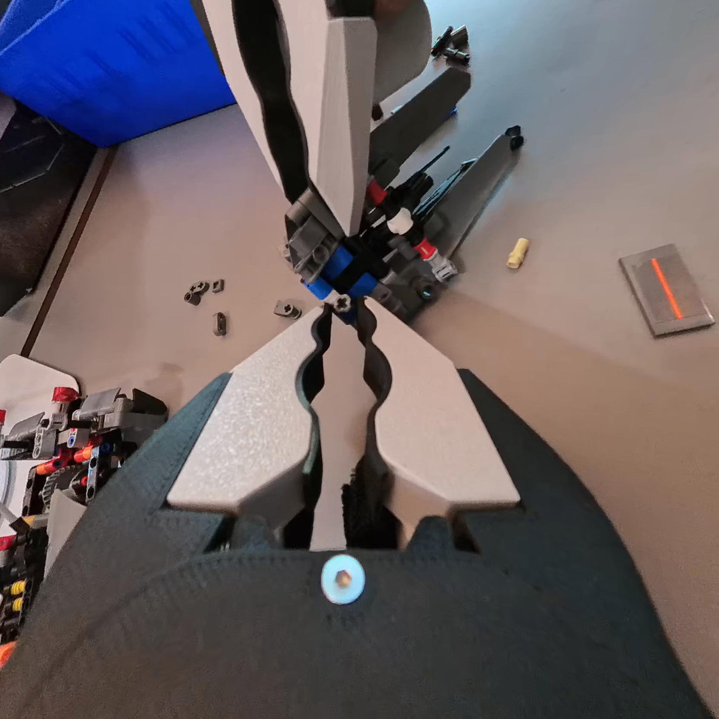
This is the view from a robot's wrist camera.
Prompt: Looking at this photo, what's the depth of the large lego model @ (66, 440)?
Response: Roughly 22 centimeters

Prompt: Depth to the blue bin @ (111, 51), please.
Response: Roughly 23 centimeters

Prompt: How far does the striped tile @ (665, 288) lie from the point of view of this shot?
Response: Roughly 13 centimeters

